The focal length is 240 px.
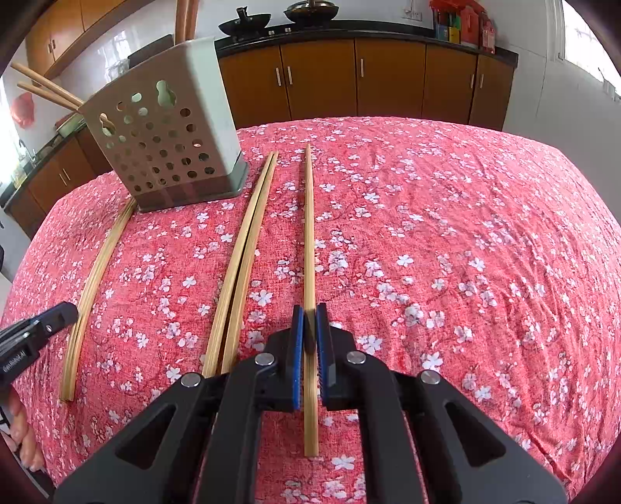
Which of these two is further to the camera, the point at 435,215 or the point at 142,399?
the point at 435,215

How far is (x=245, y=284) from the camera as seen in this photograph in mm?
143

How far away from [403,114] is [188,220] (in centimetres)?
143.1

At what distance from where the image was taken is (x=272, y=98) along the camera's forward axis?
3.543 ft

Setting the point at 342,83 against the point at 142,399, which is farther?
the point at 342,83

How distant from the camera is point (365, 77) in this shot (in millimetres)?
1003

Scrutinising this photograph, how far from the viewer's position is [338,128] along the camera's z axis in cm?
27.2

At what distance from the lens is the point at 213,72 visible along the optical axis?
0.444 ft

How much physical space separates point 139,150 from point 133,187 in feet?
0.17

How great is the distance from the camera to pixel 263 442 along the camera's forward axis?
89 millimetres

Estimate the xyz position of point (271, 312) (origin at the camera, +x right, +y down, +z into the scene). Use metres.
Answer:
(-0.022, 0.035, 0.135)

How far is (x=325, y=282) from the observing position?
0.468 ft

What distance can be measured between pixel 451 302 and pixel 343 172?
0.481 ft

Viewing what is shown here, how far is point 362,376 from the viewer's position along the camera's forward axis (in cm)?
6.6

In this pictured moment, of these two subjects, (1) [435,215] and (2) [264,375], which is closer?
(2) [264,375]

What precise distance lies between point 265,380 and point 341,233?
4.60 inches

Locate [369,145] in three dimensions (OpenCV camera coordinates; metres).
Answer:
(0.066, -0.119, 0.242)
